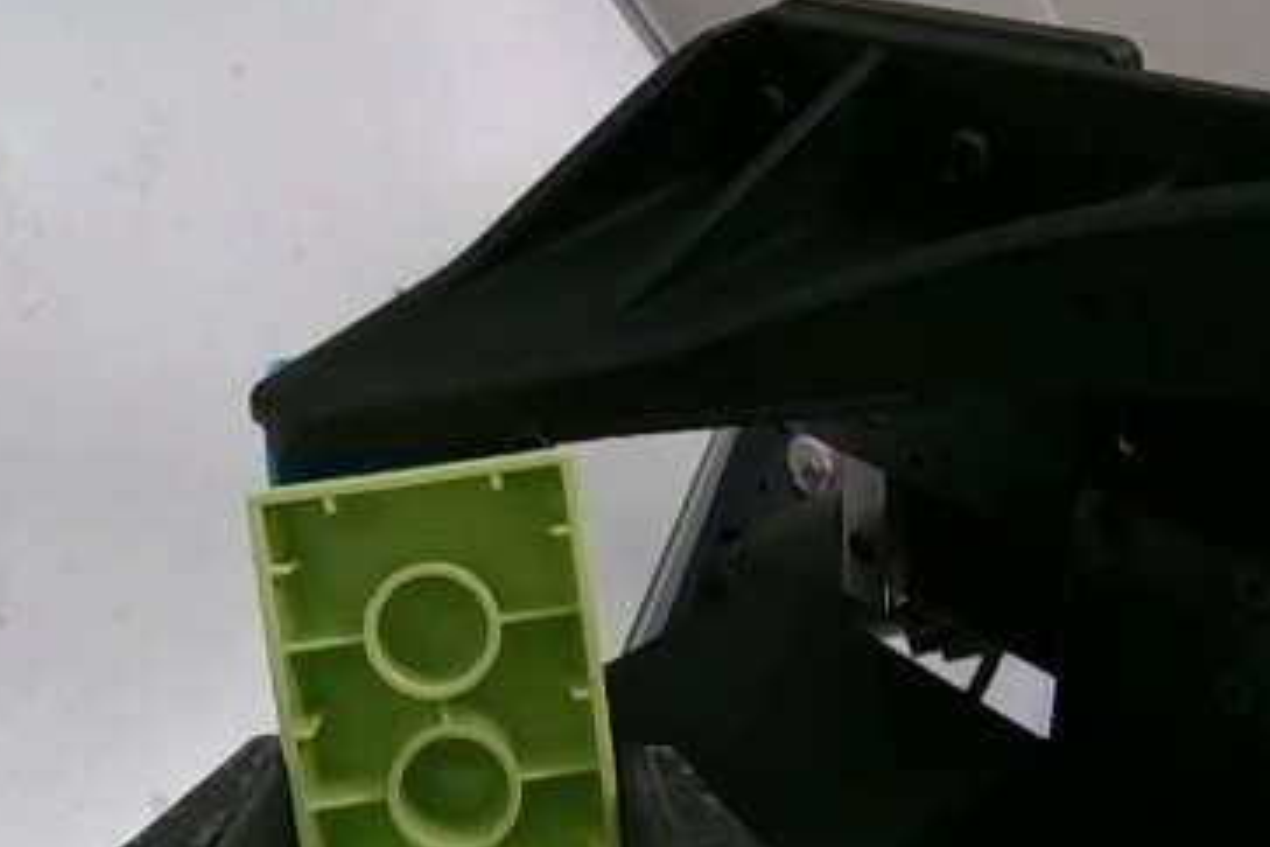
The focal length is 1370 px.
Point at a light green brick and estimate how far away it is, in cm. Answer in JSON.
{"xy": [428, 621], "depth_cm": 13.7}
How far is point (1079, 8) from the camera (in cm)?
64.4
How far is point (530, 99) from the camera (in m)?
0.558
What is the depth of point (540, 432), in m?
0.140
